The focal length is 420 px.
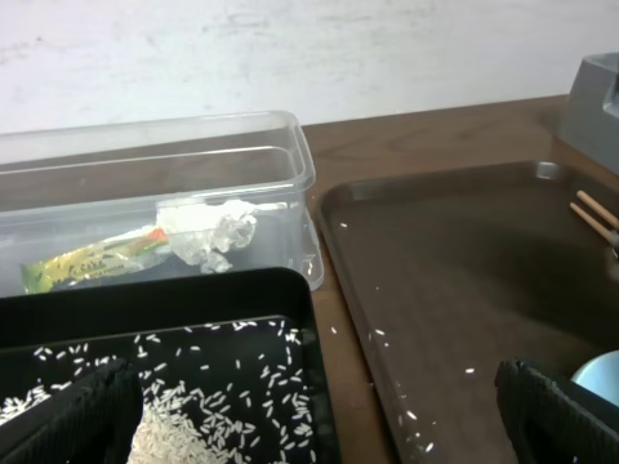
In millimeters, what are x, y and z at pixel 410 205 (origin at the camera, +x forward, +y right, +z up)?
(432, 105, 27)

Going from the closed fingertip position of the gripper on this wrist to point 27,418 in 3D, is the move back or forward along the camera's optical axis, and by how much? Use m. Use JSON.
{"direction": "back", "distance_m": 0.028}

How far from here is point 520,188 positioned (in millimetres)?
450

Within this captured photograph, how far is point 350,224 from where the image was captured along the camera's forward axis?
1.334ft

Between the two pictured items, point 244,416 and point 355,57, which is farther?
point 355,57

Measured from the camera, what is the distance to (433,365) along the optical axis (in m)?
0.28

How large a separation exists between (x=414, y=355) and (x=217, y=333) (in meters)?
0.14

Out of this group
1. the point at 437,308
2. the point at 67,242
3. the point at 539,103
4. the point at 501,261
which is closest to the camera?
the point at 67,242

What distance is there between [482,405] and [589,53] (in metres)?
0.65

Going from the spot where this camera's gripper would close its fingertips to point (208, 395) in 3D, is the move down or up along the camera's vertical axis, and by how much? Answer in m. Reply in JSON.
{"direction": "down", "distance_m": 0.069}

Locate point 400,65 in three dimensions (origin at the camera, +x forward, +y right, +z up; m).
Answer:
(0.591, 0.129, 0.237)

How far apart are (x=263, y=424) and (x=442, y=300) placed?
0.16 meters

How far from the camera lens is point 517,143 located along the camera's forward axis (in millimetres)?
544

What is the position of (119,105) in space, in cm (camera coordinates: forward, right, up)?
(53.9, -24.4, 16.3)

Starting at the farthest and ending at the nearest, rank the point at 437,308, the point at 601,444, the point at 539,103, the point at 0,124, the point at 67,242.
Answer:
the point at 539,103 → the point at 0,124 → the point at 437,308 → the point at 67,242 → the point at 601,444

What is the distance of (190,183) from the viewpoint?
15.98 inches

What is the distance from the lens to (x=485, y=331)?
0.30 m

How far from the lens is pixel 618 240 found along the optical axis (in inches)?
8.33

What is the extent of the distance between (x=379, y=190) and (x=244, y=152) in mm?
147

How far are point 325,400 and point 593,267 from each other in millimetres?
266

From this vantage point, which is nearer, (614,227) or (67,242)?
(67,242)

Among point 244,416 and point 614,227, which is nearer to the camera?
point 244,416

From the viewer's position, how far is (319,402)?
25.0cm

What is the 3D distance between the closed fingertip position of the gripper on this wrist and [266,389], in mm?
184

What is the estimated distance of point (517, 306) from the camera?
0.32 m

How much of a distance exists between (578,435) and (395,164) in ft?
1.51

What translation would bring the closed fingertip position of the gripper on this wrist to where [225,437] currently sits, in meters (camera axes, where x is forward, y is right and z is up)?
(0.146, -0.049, -0.085)
